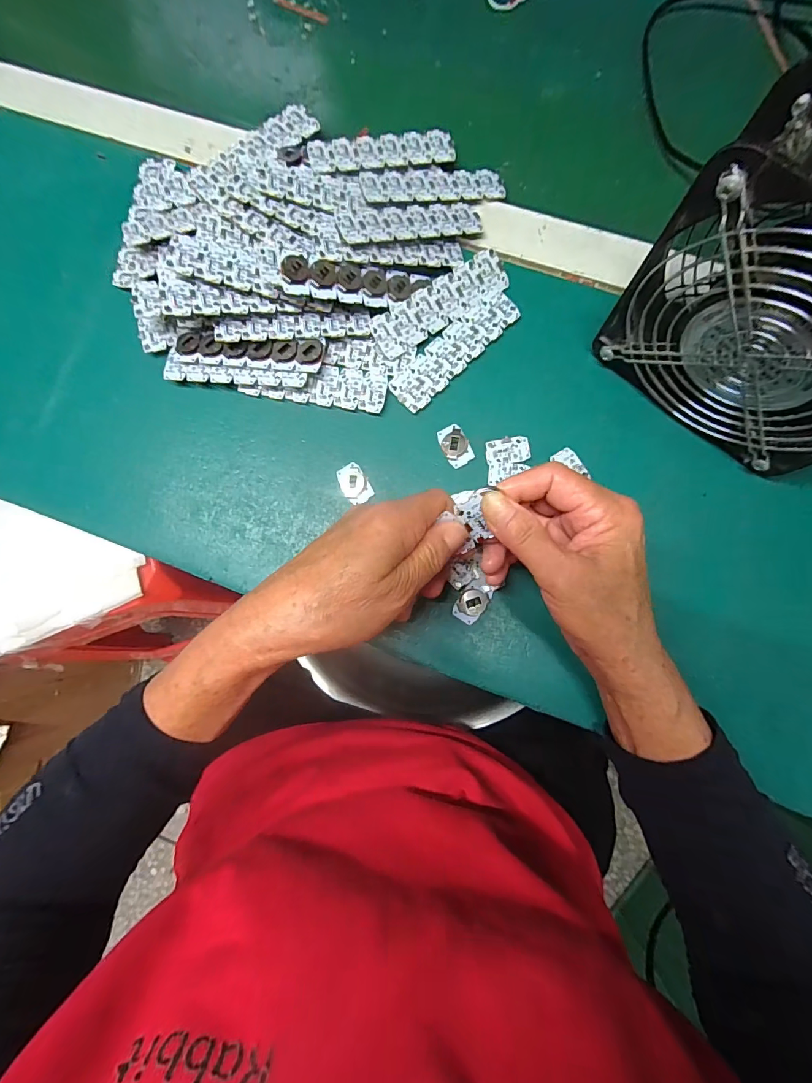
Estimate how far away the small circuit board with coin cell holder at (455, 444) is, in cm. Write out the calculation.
Endpoints: (445, 427), (466, 464)
True size ≈ 3.0 cm
Size in pixels = √((466 - 445)² + (464 - 427)²) = 43 px
Focal length ≈ 430 px
Distance from the camera = focal length · true size / size in pixels = 430 · 3.0 / 43 = 30.0 cm
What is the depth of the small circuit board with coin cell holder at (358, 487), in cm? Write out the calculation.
Endpoints: (344, 466), (365, 503)
True size ≈ 3.0 cm
Size in pixels = √((365 - 344)² + (503 - 466)²) = 43 px
Distance from the camera = focal length · true size / size in pixels = 430 · 3.0 / 43 = 30.0 cm
